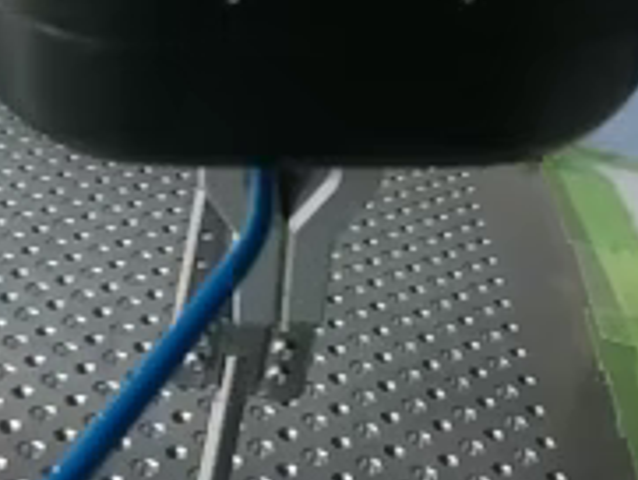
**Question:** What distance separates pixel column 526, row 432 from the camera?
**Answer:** 0.427 m

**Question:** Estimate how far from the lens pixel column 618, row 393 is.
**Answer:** 0.466 m

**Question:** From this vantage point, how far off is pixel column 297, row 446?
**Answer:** 0.392 m

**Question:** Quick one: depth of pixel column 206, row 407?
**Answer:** 0.407 m

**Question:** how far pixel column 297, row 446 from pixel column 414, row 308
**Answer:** 0.122 m

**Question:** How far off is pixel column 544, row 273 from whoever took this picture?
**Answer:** 0.547 m

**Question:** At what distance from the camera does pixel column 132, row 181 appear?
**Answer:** 0.549 m

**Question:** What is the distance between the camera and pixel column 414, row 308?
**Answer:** 0.493 m

